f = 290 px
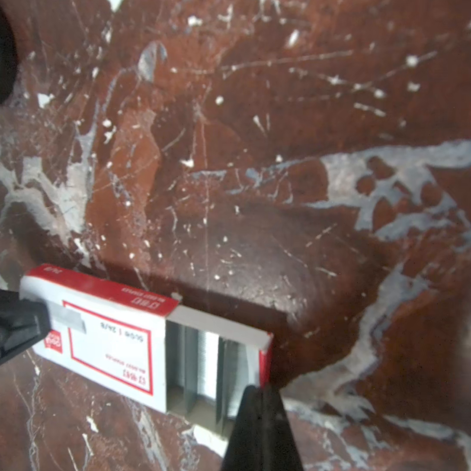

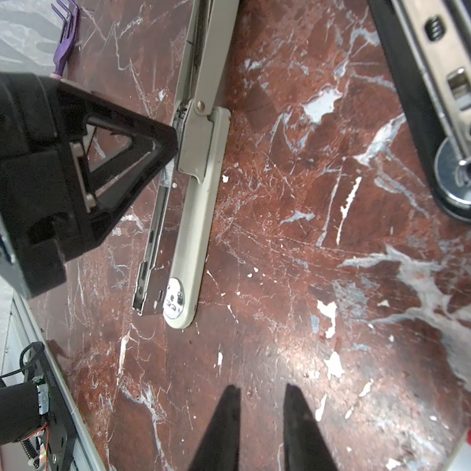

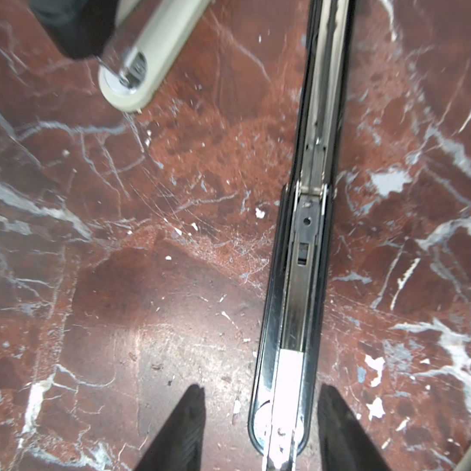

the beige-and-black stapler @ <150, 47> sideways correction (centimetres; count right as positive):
-6.4
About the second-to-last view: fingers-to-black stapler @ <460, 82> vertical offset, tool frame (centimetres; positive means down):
-8.5
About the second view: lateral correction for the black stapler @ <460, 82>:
right
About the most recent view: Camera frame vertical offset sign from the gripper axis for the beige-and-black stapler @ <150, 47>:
up
